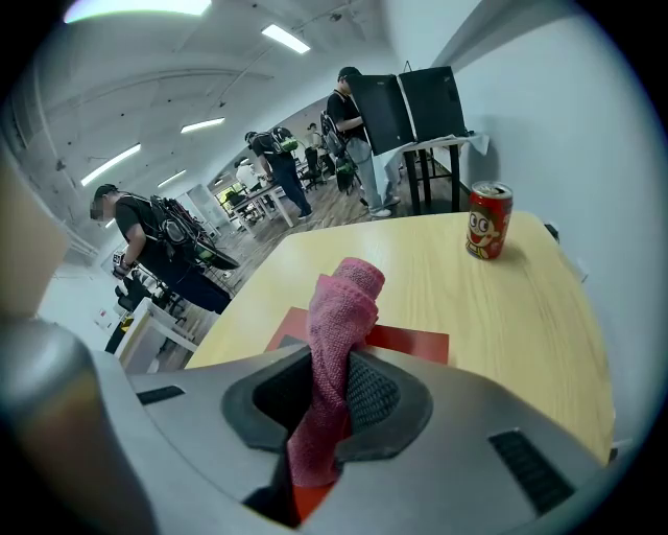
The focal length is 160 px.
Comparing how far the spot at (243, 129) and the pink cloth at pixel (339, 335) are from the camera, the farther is the spot at (243, 129).
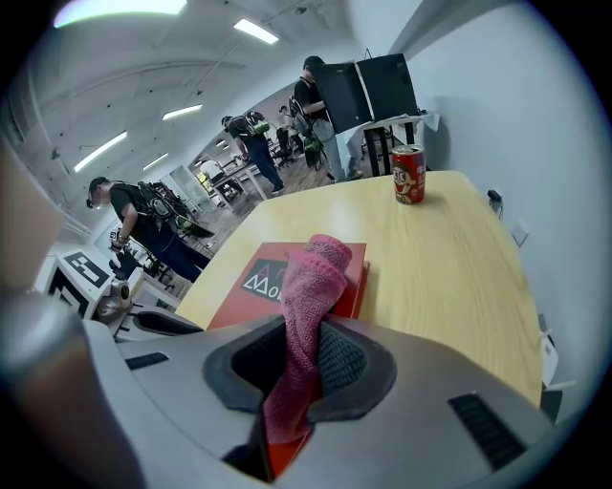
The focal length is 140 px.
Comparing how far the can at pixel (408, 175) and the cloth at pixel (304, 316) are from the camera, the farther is the can.
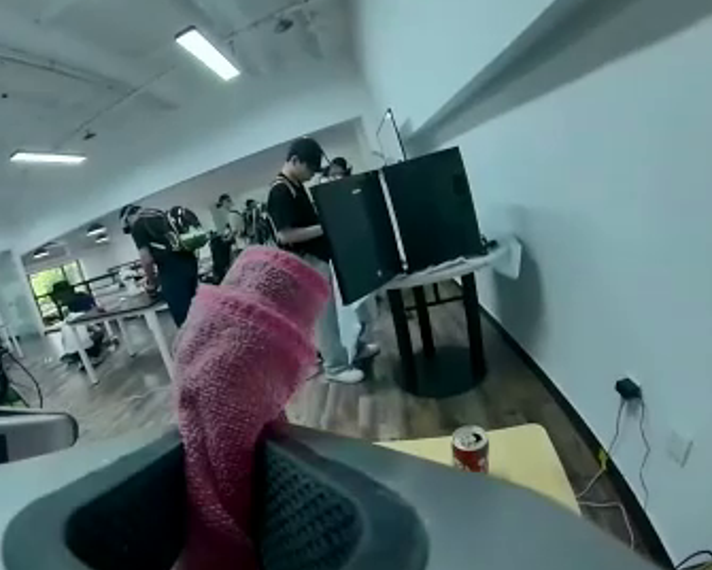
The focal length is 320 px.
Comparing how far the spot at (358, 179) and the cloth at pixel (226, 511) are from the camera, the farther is the spot at (358, 179).
